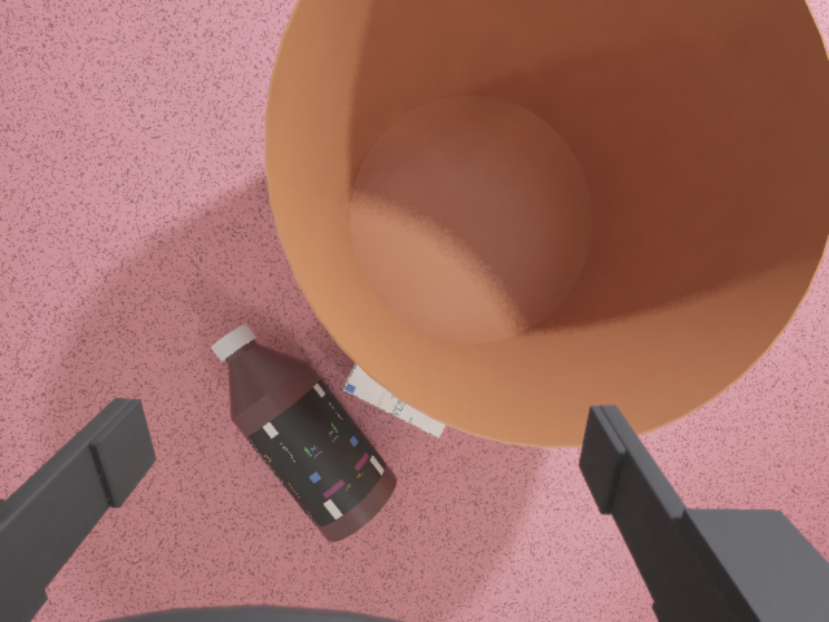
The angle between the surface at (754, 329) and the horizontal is 88 degrees.
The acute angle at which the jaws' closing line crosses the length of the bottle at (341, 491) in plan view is 53 degrees.
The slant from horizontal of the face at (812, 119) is 88 degrees.
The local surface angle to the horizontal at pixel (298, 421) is 20 degrees.
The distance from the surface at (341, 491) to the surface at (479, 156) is 0.284 m.
